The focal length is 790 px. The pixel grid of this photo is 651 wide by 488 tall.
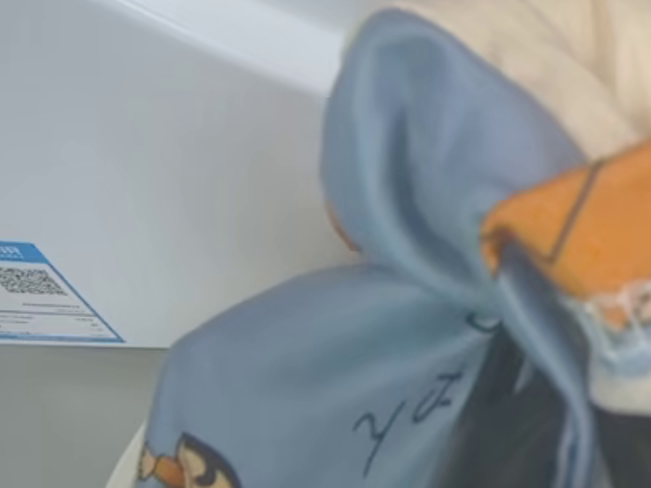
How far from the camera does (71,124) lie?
11.17 inches

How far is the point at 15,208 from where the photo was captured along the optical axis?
344 millimetres

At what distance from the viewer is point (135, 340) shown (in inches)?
18.08

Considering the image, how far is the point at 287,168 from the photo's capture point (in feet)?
0.944

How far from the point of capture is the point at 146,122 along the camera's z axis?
0.274 meters

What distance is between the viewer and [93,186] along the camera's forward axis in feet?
1.052

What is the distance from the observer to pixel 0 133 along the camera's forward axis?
29.5 cm

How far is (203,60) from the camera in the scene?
238 mm

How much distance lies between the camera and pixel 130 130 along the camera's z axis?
0.924 ft
